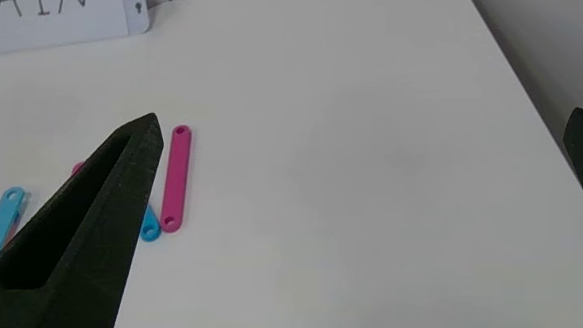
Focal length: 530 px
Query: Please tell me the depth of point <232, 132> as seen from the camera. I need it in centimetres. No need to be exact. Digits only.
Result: 54
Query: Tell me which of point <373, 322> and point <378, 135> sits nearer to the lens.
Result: point <373, 322>
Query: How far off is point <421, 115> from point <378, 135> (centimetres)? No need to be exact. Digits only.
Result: 5
